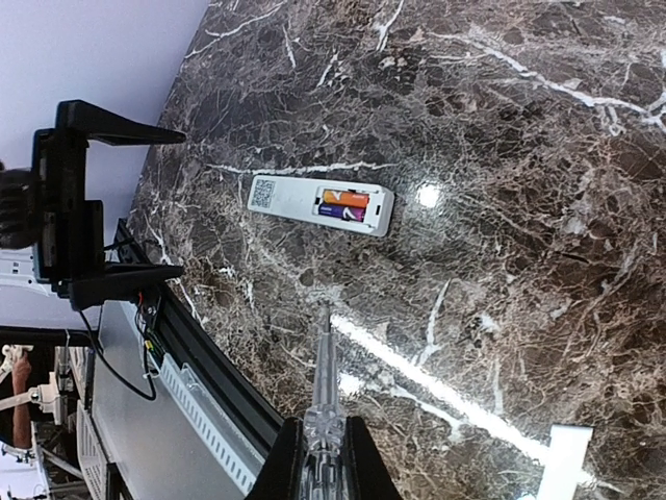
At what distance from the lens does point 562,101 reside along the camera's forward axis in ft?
0.599

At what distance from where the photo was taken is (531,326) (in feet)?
0.612

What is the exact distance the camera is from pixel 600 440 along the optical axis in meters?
0.144

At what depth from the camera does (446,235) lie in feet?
0.757

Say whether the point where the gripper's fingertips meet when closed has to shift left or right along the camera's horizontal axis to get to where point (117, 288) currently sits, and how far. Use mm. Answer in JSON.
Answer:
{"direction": "left", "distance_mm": 130}

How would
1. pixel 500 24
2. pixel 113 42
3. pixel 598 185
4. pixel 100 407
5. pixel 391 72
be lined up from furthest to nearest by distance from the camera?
pixel 100 407
pixel 113 42
pixel 391 72
pixel 500 24
pixel 598 185

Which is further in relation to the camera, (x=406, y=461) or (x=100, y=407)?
(x=100, y=407)

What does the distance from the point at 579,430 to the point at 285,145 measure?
0.342m

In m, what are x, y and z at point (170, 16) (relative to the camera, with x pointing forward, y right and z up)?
(0.555, -0.302, 0.463)

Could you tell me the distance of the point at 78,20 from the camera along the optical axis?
447 millimetres

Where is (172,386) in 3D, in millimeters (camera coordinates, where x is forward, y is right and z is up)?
(442, -210, -189)

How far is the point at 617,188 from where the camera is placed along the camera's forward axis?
6.24 inches

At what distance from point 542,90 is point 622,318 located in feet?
0.503

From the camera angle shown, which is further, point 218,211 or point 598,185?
point 218,211

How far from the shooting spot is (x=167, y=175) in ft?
1.736

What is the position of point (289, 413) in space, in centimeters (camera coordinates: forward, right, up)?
(30.1, -3.0, -14.7)

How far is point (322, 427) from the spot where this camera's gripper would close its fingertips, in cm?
0.6

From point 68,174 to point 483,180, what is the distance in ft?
0.897

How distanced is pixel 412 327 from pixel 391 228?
7.3cm

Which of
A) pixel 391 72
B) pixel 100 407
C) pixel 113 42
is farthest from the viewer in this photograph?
pixel 100 407

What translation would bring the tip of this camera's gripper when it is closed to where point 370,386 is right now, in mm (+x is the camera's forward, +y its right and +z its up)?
(159, 35, -50)

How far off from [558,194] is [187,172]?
0.458m

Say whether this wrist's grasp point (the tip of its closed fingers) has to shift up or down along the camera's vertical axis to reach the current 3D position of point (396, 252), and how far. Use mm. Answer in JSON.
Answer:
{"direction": "up", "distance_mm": 51}

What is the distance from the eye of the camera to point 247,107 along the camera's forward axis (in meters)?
0.403

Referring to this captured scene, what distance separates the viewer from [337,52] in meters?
0.317

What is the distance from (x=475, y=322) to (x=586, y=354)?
0.247 feet
